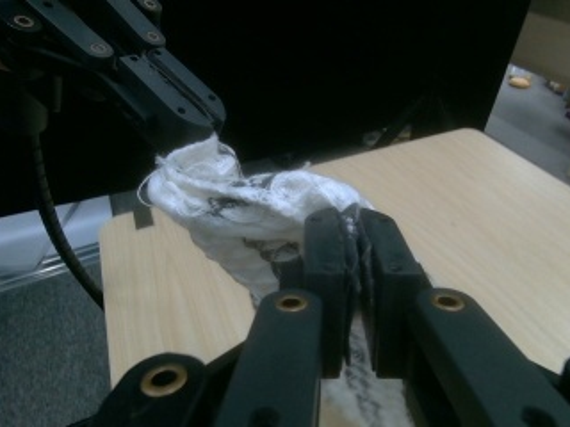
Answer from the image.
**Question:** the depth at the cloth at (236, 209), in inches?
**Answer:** 4.3 inches.

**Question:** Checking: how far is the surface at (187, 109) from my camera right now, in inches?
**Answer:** 5.3 inches.

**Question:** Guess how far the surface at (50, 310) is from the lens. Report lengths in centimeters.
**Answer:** 113.6 centimeters.

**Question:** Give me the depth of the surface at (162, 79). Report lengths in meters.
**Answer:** 0.141 meters.

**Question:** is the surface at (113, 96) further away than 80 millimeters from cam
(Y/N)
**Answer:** Y.

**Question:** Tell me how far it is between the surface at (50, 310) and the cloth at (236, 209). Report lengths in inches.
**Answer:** 49.0 inches.

